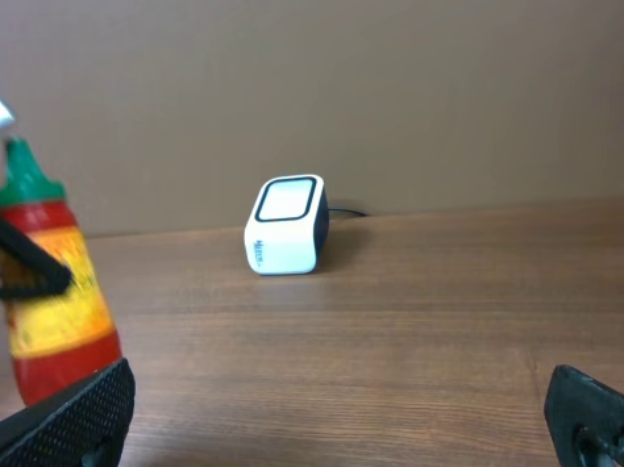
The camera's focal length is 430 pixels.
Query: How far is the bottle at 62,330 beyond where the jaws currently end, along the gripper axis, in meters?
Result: Roughly 0.128 m ahead of the tips.
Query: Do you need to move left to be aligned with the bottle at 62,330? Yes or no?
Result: Yes.
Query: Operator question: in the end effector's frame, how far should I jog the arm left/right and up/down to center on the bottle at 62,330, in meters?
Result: Go 0.164 m to the left and 0.086 m down.
